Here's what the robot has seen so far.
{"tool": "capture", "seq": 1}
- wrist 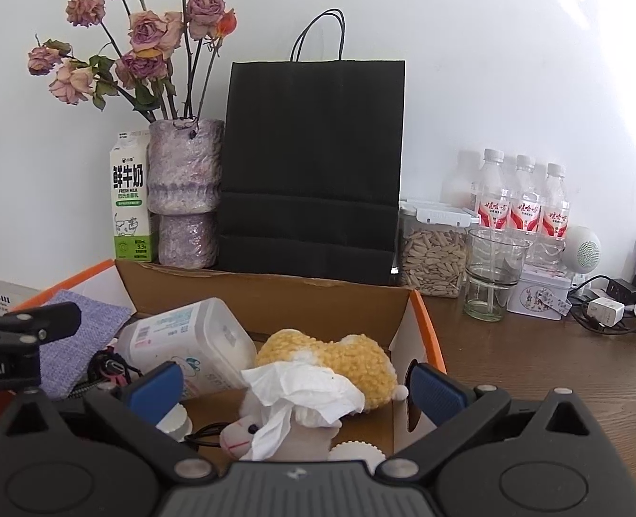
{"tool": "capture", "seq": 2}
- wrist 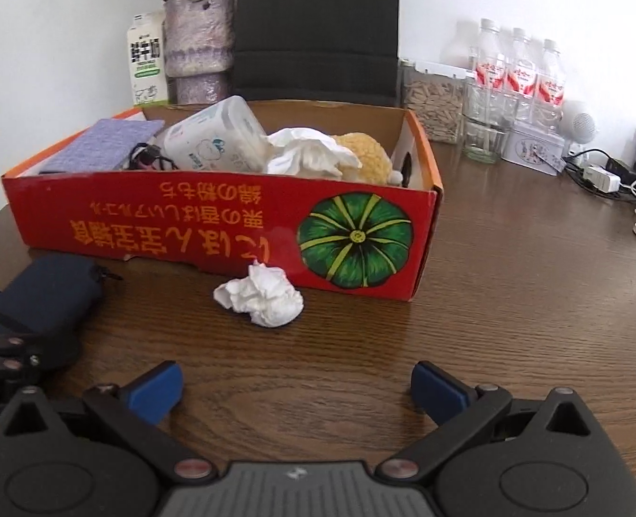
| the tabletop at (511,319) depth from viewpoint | 0.192 metres |
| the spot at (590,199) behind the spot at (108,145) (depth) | 0.166 metres |
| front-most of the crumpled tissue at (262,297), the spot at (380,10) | The crumpled tissue at (262,297) |
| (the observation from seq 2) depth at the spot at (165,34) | 0.500 metres |
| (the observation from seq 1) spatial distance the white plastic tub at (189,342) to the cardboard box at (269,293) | 0.143 metres |
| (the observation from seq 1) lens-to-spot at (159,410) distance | 0.100 metres |
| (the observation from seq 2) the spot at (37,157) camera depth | 0.235 metres |
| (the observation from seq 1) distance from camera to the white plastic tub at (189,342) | 0.198 metres |
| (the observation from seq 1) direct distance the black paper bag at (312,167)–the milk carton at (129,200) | 0.320 metres |
